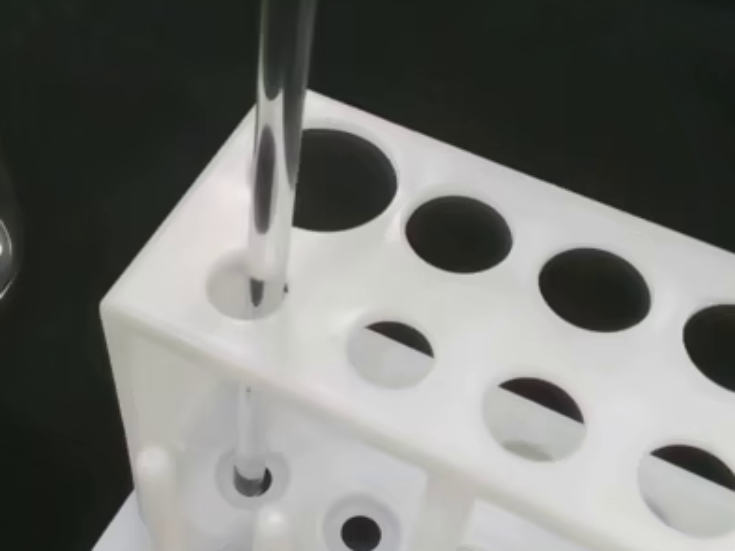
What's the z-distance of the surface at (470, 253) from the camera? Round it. about 31 centimeters
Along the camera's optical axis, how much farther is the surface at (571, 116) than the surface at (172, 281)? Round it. about 15 centimeters
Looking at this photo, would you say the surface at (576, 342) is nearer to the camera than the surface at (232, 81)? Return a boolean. true
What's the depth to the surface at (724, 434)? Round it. about 21 centimeters
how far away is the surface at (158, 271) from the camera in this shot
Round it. about 22 centimeters
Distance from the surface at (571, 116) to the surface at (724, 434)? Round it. about 18 centimeters
